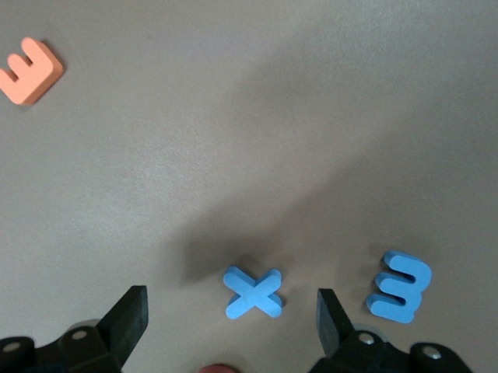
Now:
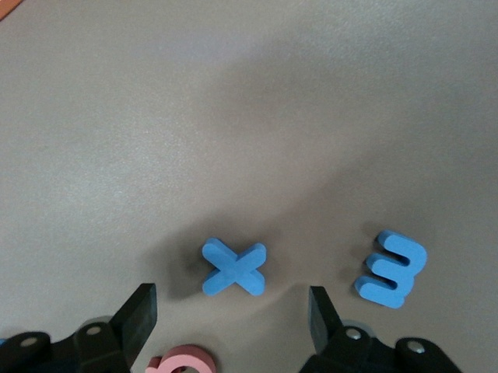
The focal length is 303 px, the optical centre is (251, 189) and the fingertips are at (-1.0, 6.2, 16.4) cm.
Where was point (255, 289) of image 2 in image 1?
[274, 311]
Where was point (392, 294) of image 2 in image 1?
[402, 309]
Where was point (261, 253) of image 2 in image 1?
[276, 278]
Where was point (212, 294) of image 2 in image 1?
[235, 317]
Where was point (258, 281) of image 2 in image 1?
[276, 304]
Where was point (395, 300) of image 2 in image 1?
[405, 315]
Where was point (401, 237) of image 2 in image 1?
[405, 257]
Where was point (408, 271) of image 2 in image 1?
[415, 288]
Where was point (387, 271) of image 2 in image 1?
[395, 289]
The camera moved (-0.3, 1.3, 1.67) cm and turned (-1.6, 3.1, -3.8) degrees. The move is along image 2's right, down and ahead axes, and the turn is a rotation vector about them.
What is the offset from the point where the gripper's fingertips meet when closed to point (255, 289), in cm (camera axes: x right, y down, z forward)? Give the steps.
Same point in image 1: (274, 311)
Lens distortion: small
Without the rotation = (274, 311) rotated by (1.6, -3.1, 3.8) degrees = (250, 302)
Disparity in y = 302 - 289 = 13 px
Pixels from centre = 302 - 189 = 113 px
Depth = (focal length * move down - pixels from centre * move ahead) / disparity = (303 * 1.3 - 113 * 1.67) / 13 = (393.9 - 188.71) / 13 = 205.19 / 13 = 15.8 cm
Right of the camera = (x - centre x) * depth / focal length = (255 - 251) * 15.8 / 303 = 0.2 cm
Down from the camera = (y - centre y) * depth / focal length = (289 - 189) * 15.8 / 303 = 5.2 cm
From the fingertips = (right, down, depth) - fingertips = (0.2, 5.2, 15.8) - (-1.0, 6.2, 16.4) = (1.2, -1.0, -0.6) cm
Is that point where the fingertips would close? maybe
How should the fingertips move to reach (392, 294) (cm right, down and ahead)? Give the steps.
Same point in image 1: (402, 309)
Lens distortion: small
Without the rotation = (402, 309) rotated by (1.6, -3.1, 3.8) degrees = (373, 305)
Disparity in x = 373 - 392 = -19 px
Pixels from centre = 373 - 251 = 122 px
Depth = (focal length * move right - pixels from centre * move ahead) / disparity = (303 * (-0.3) - 122 * 1.67) / (-19) = (-90.9 - 203.74) / (-19) = -294.64 / (-19) = 15.5 cm
Right of the camera = (x - centre x) * depth / focal length = (392 - 251) * 15.5 / 303 = 7.2 cm
Down from the camera = (y - centre y) * depth / focal length = (294 - 189) * 15.5 / 303 = 5.4 cm
From the fingertips = (right, down, depth) - fingertips = (7.2, 5.4, 15.5) - (-1.0, 6.2, 16.4) = (8.2, -0.8, -0.9) cm
Is that point where the fingertips would close? no
